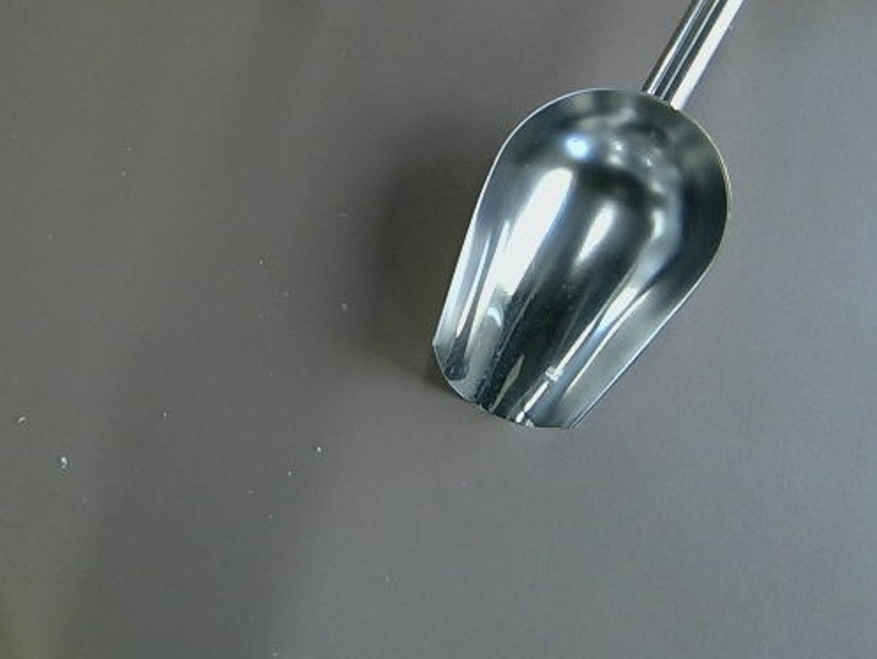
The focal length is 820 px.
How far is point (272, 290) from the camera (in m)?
0.369
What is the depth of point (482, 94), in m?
0.381
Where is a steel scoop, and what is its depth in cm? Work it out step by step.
Position in the image: (593, 235)
Opposite edges: (557, 99), (720, 237)
Apparent size = √((720 − 557)² + (237 − 99)²) = 214 px
True size ≈ 8.5 cm
Depth = focal length × true size ÷ apparent size = 820 × 8.5 ÷ 214 = 32.6 cm
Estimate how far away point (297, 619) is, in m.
0.346
